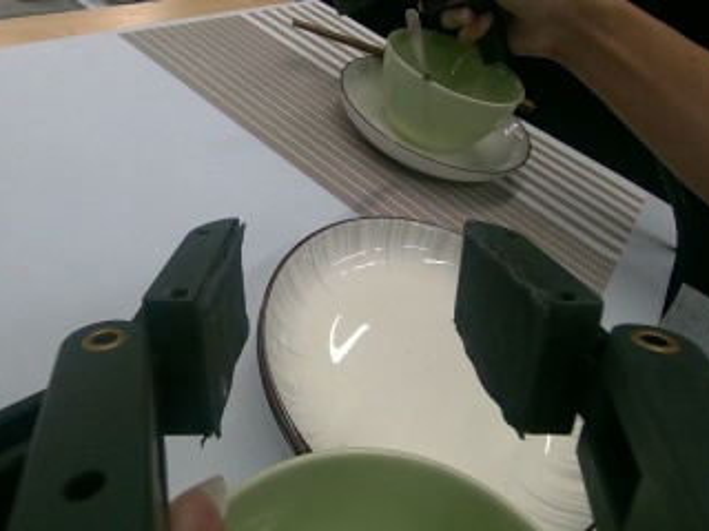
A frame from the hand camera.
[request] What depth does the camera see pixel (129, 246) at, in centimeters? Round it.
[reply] 26 centimeters
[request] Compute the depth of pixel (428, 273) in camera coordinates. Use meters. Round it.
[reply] 0.30 meters
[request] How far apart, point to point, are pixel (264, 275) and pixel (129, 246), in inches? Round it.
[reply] 3 inches
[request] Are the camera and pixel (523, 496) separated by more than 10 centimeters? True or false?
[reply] true
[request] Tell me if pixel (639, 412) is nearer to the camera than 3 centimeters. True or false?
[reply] false
